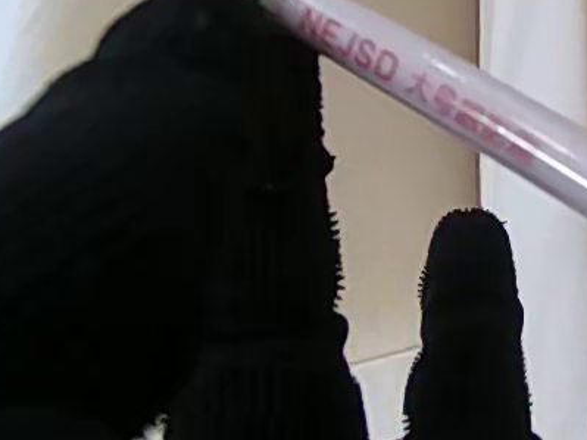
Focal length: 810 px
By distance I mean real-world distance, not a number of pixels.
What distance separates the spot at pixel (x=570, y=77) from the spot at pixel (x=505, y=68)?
It's about 3.3cm.
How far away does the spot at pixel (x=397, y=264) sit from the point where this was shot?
It's roughly 37.4cm from the lens.
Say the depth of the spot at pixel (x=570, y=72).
It's about 37.8cm away.
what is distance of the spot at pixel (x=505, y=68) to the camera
Close to 38.4cm.
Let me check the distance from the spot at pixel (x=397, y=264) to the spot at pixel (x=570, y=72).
I'd say 12.7cm.
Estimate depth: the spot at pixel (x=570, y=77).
Estimated at 37.8cm.
